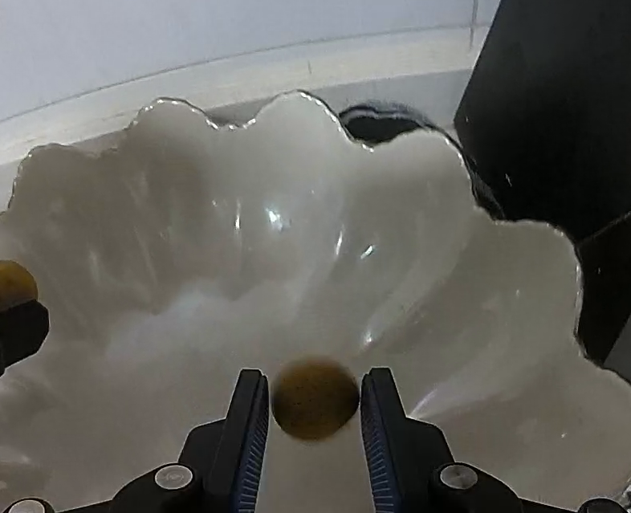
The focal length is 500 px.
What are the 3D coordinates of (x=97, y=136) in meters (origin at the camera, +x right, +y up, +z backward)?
(-0.122, 0.066, -0.252)

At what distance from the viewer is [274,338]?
0.210 meters

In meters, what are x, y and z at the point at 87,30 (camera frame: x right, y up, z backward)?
(-0.117, 0.115, -0.215)

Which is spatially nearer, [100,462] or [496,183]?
[100,462]

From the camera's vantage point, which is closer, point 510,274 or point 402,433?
point 402,433

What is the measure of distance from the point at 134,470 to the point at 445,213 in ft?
0.525

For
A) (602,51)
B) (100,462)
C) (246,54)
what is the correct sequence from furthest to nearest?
(246,54), (100,462), (602,51)

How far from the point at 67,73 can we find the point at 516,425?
0.268m

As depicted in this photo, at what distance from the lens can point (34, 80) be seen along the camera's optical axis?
0.752ft

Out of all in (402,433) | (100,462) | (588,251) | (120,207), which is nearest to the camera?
(402,433)

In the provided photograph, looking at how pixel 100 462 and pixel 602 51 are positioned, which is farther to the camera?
pixel 100 462

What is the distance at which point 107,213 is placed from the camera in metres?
0.214

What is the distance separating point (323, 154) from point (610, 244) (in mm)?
118

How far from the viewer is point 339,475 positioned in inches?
6.81

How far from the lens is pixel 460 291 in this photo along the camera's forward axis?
0.178m

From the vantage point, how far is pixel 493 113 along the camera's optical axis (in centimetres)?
21.0

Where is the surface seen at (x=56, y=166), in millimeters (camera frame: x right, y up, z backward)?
(-119, 41, -202)

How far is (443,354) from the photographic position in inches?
7.10

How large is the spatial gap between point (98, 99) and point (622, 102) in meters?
0.250

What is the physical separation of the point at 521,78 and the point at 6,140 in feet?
0.904

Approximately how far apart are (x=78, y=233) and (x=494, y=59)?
20.5 centimetres

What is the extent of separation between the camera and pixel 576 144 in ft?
0.485

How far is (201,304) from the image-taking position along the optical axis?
220 mm
